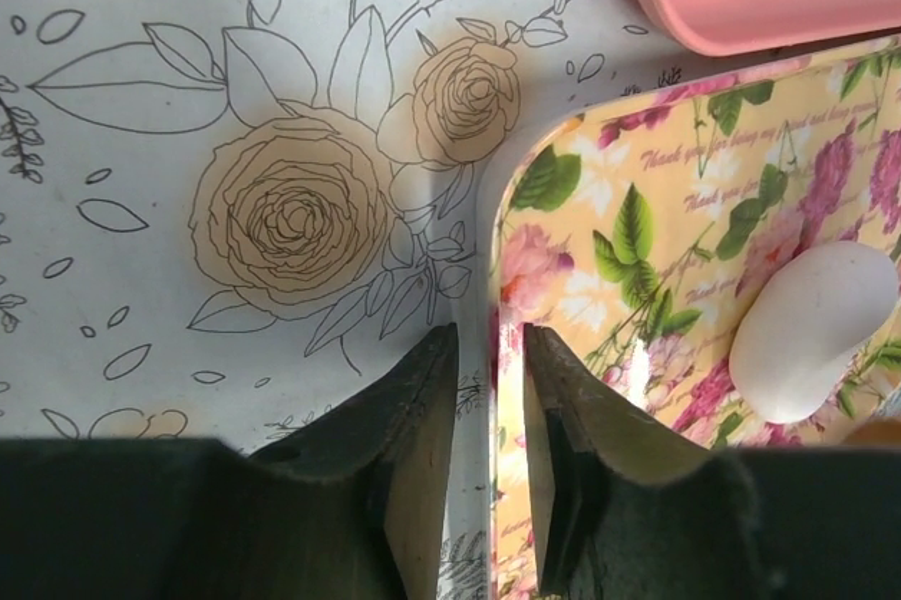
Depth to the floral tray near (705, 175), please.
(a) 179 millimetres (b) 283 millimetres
(a)

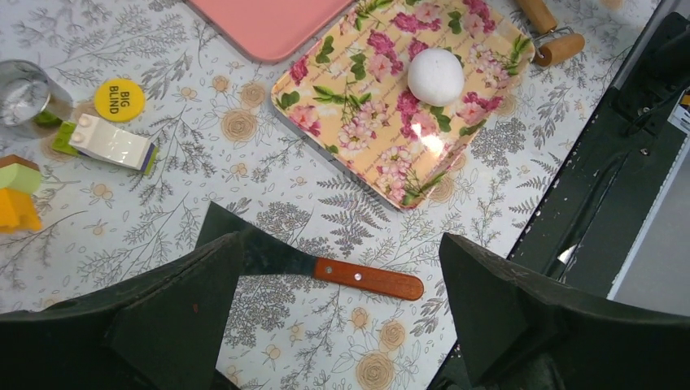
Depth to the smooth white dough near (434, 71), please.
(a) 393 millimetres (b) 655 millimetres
(a)

